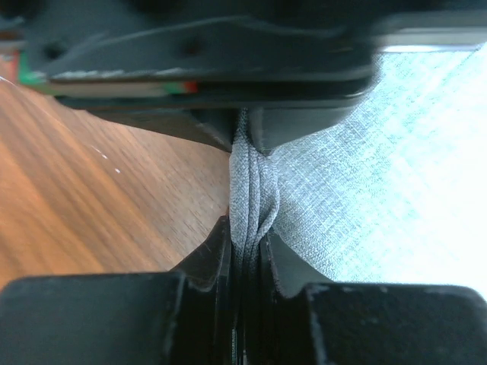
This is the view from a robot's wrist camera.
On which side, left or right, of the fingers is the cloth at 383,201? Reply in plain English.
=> The answer is right.
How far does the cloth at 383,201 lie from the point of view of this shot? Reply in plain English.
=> 0.142 m or so.
